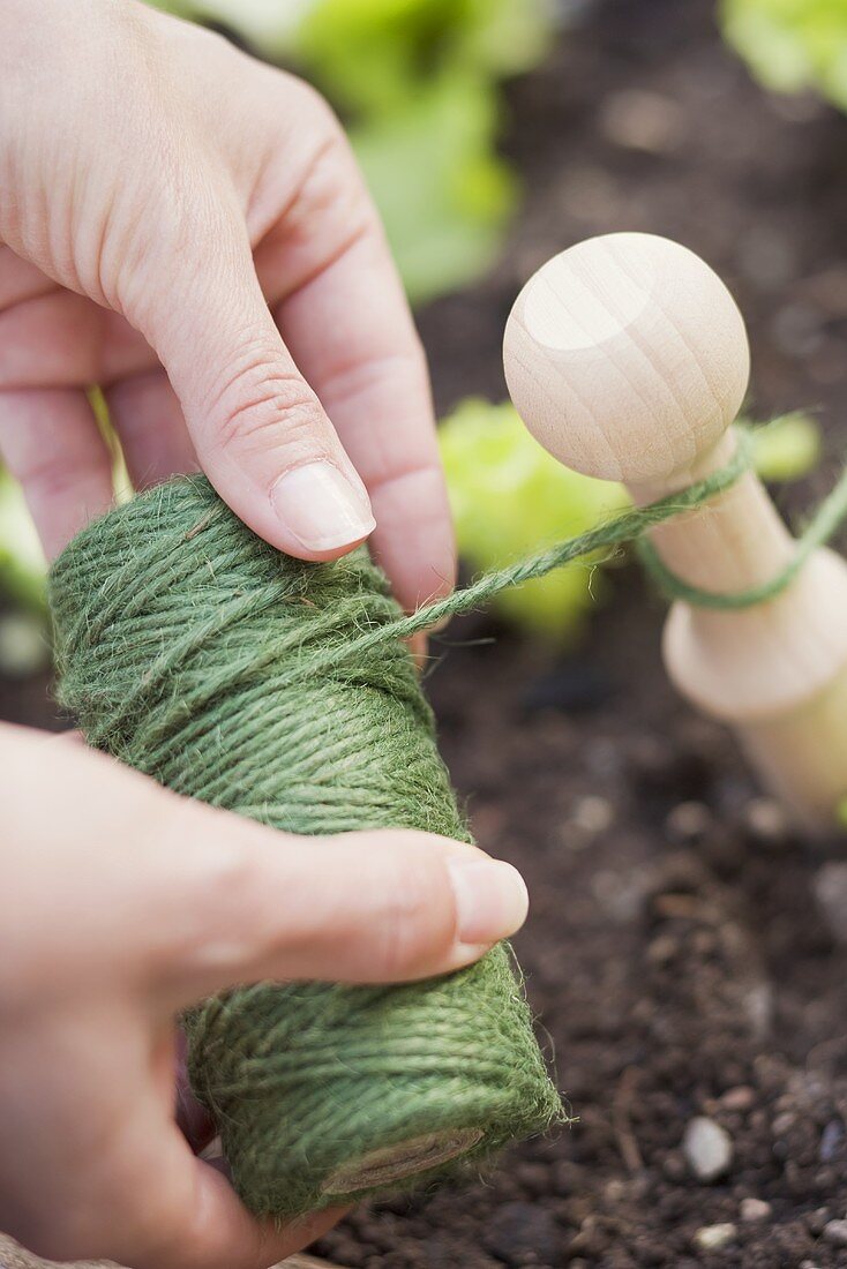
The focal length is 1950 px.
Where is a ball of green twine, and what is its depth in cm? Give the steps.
Position in the image: (293, 761)
Edge pixels: (166, 487), (426, 1178)
Apparent size = √((426 - 166)² + (1178 - 487)²) = 738 px
Physical size ≈ 11.6 cm
Distance from the camera = focal length · physical size / apparent size = 1950 · 11.6 / 738 = 30.7 cm
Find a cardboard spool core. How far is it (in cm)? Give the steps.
Position in the image: (402, 1159)
Edge pixels: (321, 1188), (481, 1132)
Apparent size = √((481 - 321)² + (1188 - 1132)²) = 170 px
Physical size ≈ 2.6 cm
Distance from the camera = focal length · physical size / apparent size = 1950 · 2.6 / 170 = 29.8 cm
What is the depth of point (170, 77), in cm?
34.4
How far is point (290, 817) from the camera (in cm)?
29.8
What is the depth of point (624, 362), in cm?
30.1
